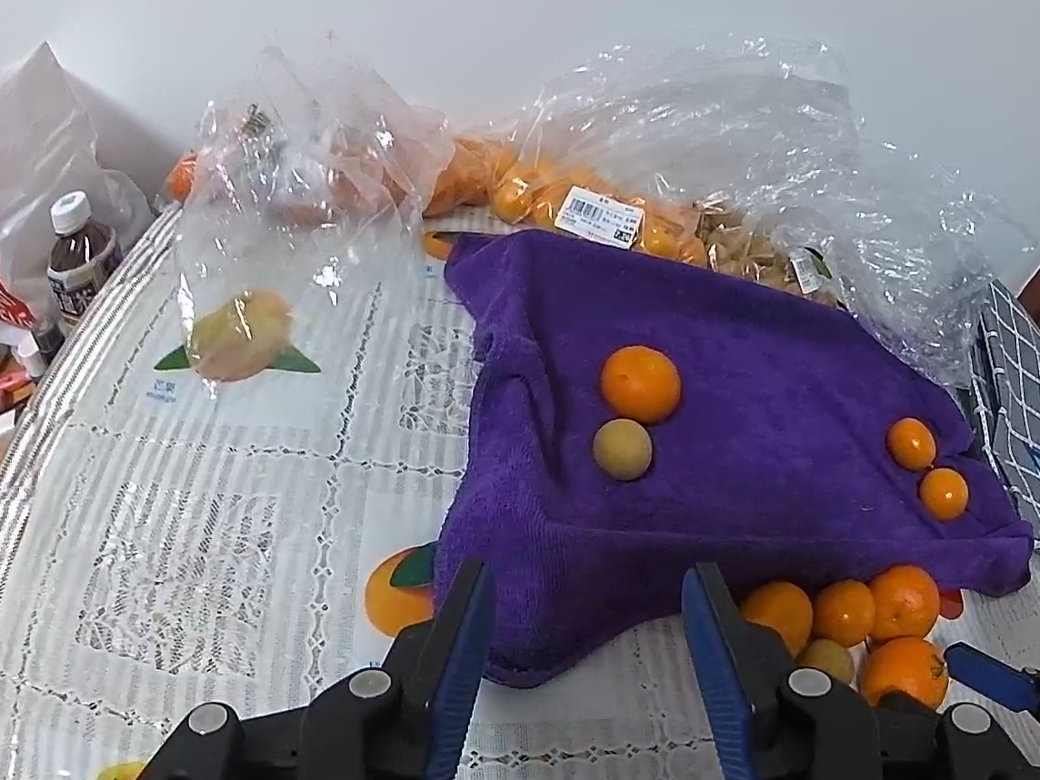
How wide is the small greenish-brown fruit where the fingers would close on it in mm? 28 millimeters
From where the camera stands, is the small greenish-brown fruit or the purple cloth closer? the small greenish-brown fruit
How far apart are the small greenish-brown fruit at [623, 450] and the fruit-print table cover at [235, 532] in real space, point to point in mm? 166 millimeters
